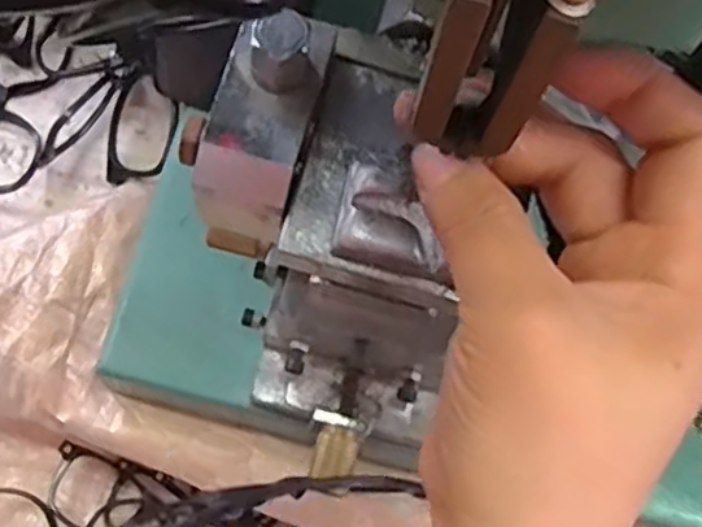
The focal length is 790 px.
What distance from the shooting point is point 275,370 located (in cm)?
34.9

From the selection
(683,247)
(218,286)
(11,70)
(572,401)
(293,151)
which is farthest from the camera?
(11,70)

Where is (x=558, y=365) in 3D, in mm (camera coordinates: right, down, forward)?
(45, 22, 176)

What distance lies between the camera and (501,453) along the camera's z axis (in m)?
0.180

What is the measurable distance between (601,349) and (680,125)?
2.47 inches

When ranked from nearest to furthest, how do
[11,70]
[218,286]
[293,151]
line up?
[293,151] → [218,286] → [11,70]

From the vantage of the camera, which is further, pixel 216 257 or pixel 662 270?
pixel 216 257

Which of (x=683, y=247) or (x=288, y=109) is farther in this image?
(x=288, y=109)

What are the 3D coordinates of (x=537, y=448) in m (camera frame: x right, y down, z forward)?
(0.041, 0.041, 0.176)

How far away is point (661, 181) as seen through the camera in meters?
0.203

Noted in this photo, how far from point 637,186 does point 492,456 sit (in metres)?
0.078

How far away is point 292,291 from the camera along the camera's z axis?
306mm

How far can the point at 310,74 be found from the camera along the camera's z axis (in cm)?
25.4

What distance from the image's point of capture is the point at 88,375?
0.398 m

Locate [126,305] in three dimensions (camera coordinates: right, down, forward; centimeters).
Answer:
(-10.9, 2.0, 37.3)

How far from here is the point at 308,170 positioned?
25.5 cm

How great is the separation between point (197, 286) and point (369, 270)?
15.3 centimetres

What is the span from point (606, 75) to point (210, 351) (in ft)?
0.753

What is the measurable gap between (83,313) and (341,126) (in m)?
0.209

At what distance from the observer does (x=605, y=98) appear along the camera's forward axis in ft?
0.671

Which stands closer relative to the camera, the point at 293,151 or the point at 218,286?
the point at 293,151

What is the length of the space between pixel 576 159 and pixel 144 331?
231mm

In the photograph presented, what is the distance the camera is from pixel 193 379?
1.208 feet
